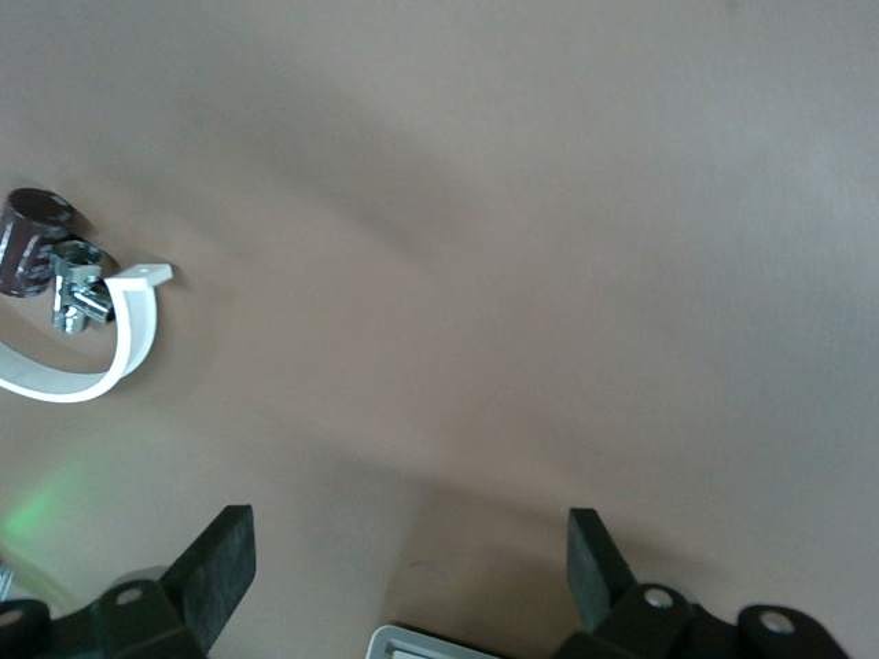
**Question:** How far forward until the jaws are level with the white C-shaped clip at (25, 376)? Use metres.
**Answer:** around 0.196 metres

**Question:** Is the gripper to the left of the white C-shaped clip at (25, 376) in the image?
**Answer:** no

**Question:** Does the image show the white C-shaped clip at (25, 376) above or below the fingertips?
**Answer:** above

